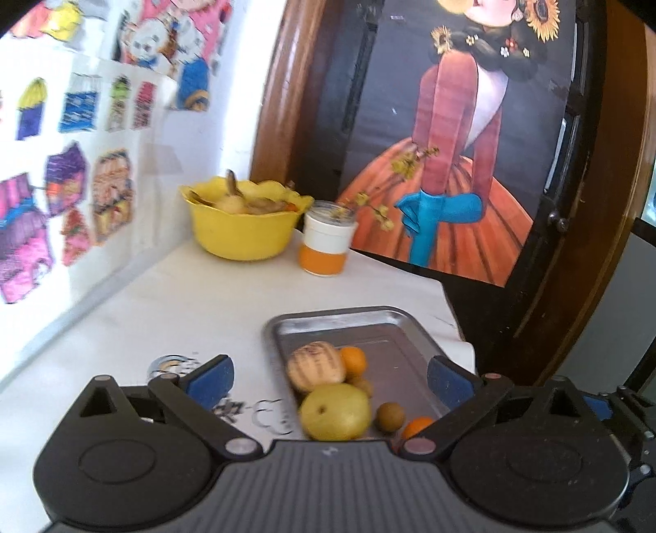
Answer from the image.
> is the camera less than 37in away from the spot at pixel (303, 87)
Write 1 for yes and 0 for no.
1
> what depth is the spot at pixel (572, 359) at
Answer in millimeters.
615mm.
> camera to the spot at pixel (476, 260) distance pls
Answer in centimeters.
Looks like 84.4cm.
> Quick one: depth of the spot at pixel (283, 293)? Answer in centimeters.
About 42.6cm from the camera.
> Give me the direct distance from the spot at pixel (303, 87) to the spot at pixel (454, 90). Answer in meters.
Roughly 0.416m.
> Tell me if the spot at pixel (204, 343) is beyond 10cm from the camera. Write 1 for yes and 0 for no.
1
